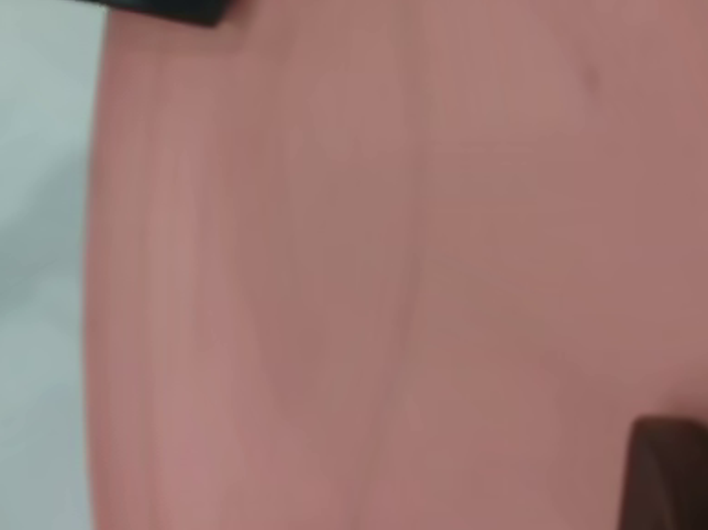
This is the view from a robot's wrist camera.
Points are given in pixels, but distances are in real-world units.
Can you measure the spot at pixel x=158, y=351 to the spot at pixel x=30, y=96? No need to be exact. Tell me briefly.
Answer: About 14 in.
Which lies at a shorter distance from the camera: the spot at pixel x=158, y=351 or the spot at pixel x=17, y=125? Tell me briefly.
Answer: the spot at pixel x=158, y=351
Depth reading at the spot at pixel x=140, y=323? No need to be exact. Answer in a sentence.
Answer: It's roughly 11 in from the lens.
Tell me by how much the spot at pixel x=79, y=270 is farther from the camera than the spot at pixel x=613, y=505. No need to be exact. Tell me briefly.
Answer: About 14 in further away.
Find the depth of the spot at pixel x=30, y=96. No need to be exact. Answer in a sentence.
Answer: It's 23 in away.
How long would a straight line from the spot at pixel x=52, y=11 to the spot at pixel x=17, y=125 be? No need to be exact. Tell me briefly.
Answer: About 3 in.
